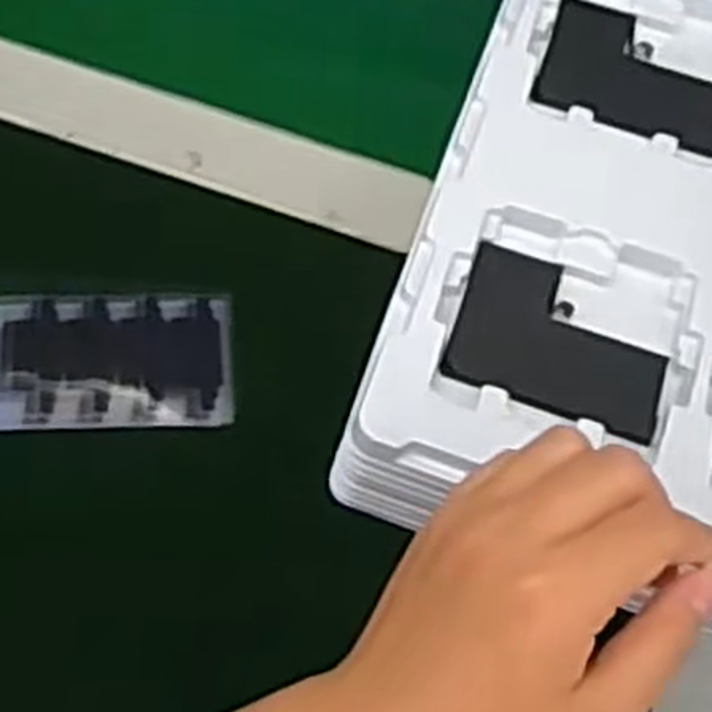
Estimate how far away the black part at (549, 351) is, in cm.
41.7
